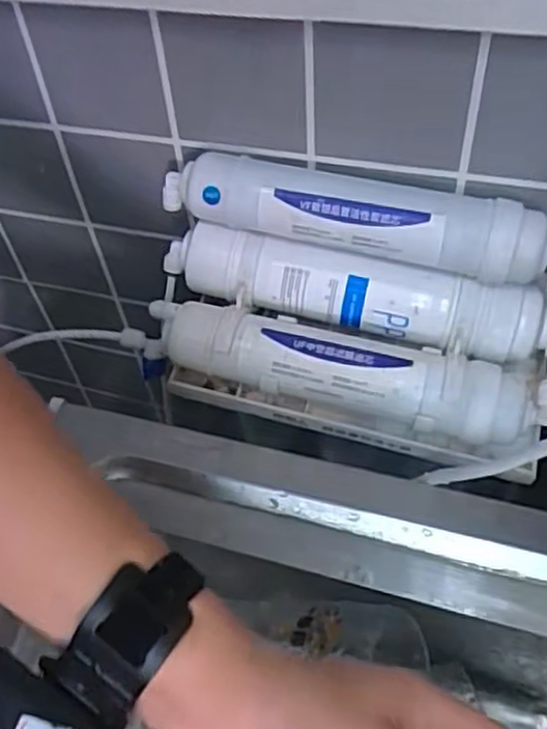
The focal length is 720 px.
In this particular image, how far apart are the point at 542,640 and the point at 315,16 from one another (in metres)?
0.365

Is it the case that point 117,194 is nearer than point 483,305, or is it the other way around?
point 483,305

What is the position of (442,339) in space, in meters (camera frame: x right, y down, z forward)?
(0.110, -0.017, 0.480)

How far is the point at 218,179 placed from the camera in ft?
1.595

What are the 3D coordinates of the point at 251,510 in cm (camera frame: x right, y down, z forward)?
(-1.5, 9.1, 46.1)

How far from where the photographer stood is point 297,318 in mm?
506

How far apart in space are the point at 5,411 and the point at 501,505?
0.294 m

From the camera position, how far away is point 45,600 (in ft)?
0.995

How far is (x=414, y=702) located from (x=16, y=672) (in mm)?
161

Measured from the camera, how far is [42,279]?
701 millimetres

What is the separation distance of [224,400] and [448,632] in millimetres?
202

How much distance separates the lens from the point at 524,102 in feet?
1.404

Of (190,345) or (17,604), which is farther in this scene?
(190,345)

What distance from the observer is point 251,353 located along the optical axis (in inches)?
18.76

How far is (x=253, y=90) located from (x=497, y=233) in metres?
0.199

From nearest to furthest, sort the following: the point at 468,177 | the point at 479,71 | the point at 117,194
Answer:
1. the point at 479,71
2. the point at 468,177
3. the point at 117,194

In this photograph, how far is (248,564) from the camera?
455mm

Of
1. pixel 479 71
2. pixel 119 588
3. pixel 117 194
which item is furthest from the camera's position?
pixel 117 194

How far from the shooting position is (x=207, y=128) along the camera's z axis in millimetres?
576

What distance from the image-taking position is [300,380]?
0.470 meters

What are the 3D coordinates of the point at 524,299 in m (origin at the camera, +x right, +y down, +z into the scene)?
(0.160, -0.043, 0.469)

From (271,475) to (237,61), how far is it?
0.890ft

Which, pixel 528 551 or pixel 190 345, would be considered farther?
pixel 190 345
